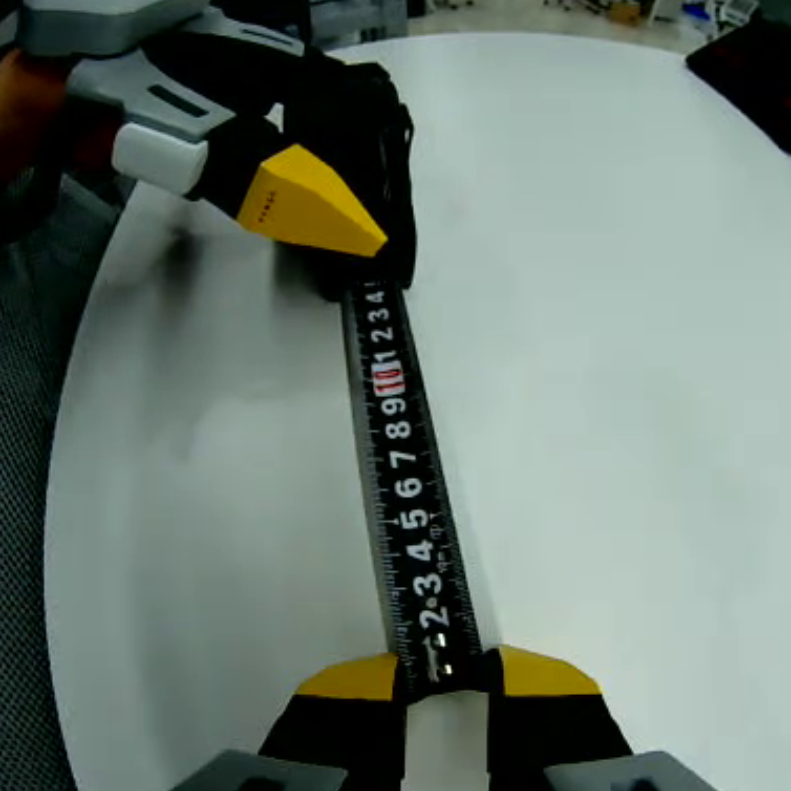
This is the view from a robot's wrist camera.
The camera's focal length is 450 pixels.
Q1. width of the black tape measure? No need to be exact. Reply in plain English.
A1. I'd estimate 1 in.

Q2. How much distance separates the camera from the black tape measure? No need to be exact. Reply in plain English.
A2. Looks like 5 in.

